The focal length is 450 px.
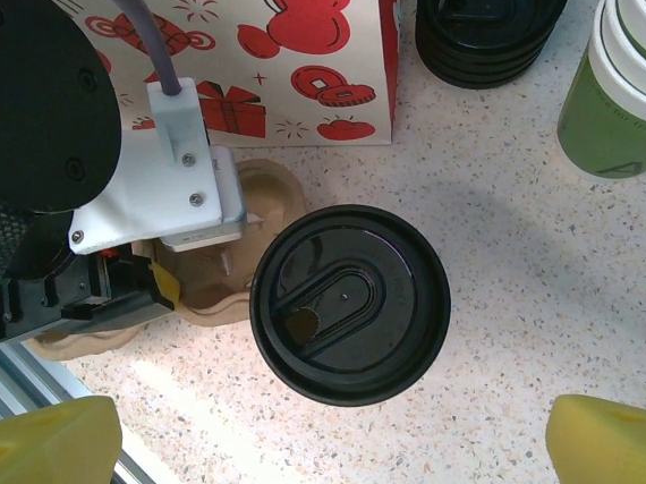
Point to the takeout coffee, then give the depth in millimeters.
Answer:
(349,305), 186 millimeters

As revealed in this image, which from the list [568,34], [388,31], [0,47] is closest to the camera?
[0,47]

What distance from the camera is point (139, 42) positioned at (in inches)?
9.53

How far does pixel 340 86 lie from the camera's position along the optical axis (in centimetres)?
26.5

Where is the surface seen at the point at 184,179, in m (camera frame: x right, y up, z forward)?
(-0.060, 0.027, 0.193)

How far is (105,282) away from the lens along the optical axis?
20.1 cm

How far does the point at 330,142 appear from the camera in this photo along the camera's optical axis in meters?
0.331

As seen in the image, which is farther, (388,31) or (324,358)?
(388,31)

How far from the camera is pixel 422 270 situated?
18.7cm

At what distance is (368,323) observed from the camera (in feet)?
0.587

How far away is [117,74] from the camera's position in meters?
0.272

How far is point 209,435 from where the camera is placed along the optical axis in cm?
30.0

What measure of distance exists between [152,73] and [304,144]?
11.6 centimetres

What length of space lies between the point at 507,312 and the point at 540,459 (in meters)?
0.088

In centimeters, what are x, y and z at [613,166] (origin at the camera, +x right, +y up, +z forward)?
(17.0, 4.4, 25.7)

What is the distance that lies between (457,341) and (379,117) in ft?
0.506

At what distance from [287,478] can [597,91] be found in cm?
28.4

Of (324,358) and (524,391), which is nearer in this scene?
(324,358)
